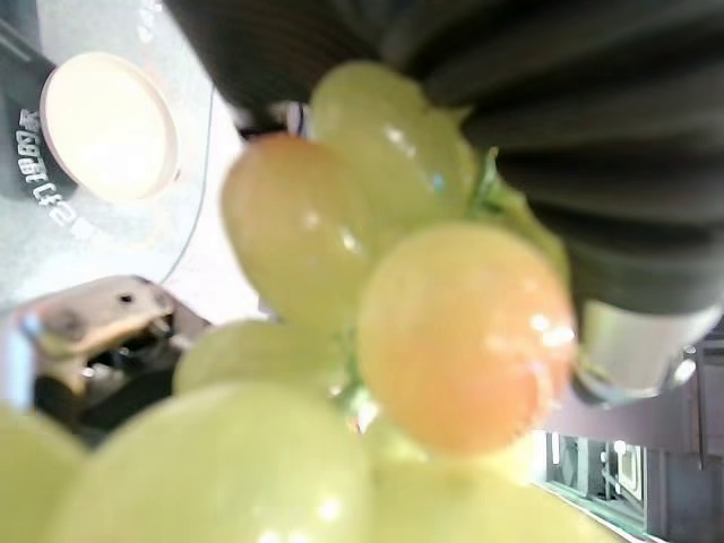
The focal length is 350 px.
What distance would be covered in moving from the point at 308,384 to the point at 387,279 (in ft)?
0.107

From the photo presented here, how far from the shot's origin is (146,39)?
21.33 inches

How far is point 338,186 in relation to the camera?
69 mm

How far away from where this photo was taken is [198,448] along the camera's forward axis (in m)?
0.083

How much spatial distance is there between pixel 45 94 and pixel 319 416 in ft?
1.742

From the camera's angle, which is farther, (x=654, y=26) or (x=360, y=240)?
(x=360, y=240)

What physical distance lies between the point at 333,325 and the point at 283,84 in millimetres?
50

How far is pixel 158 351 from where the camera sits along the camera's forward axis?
0.382 ft

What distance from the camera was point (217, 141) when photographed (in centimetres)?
70.1

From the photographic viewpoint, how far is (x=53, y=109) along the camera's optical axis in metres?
0.402

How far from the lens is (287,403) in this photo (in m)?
0.079

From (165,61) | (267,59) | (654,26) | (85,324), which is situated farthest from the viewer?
(165,61)

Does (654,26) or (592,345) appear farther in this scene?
(592,345)

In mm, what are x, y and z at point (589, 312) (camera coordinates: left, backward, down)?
(-41, -66, 4)

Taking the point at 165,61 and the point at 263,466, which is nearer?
the point at 263,466

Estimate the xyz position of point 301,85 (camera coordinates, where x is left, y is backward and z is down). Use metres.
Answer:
(0.013, -0.066, -0.038)

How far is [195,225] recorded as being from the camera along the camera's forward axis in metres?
0.662

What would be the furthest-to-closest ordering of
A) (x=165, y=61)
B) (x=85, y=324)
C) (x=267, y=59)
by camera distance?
(x=165, y=61) → (x=85, y=324) → (x=267, y=59)

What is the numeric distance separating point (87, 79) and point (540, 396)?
60.4cm

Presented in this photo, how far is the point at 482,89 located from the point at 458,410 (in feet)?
0.176

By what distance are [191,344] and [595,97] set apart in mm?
117

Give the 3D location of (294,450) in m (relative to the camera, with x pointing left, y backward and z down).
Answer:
(0.014, -0.068, 0.030)

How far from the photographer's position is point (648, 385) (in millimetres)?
75
